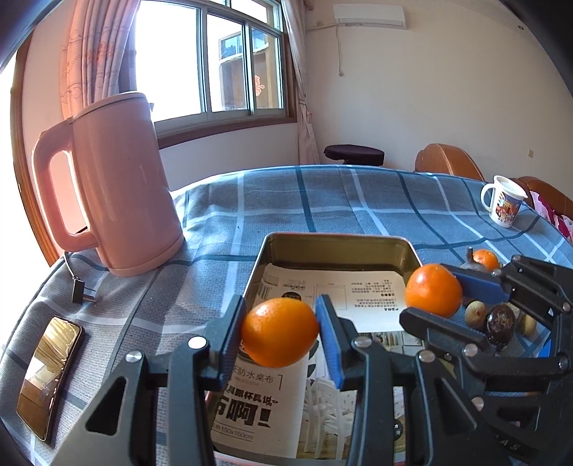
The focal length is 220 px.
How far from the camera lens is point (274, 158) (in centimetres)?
189.2

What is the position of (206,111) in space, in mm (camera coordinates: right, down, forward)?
(-463, -845, 1141)

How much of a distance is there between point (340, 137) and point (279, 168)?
224.4 cm

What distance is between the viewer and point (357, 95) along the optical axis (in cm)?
187.3

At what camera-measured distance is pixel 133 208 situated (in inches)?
8.77

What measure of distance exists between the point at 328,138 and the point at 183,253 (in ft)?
8.091

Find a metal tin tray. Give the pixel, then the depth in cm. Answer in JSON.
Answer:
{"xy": [337, 241], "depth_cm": 21.7}

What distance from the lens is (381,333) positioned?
161 mm

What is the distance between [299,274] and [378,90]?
2484 millimetres

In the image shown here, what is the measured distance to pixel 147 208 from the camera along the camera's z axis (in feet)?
0.783

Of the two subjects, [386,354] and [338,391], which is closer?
[386,354]

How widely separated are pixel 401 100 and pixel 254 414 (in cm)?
261.3

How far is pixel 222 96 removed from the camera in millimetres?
1279

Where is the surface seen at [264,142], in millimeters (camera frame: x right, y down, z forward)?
(-129, -863, 1704)

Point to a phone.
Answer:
(48, 373)

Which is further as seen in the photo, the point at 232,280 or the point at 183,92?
the point at 183,92

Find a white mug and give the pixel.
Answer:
(503, 201)

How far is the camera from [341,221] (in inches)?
12.65

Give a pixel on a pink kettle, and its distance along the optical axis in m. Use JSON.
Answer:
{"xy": [115, 183], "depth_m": 0.196}

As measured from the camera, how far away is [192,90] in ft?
3.371

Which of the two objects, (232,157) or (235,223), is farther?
(232,157)
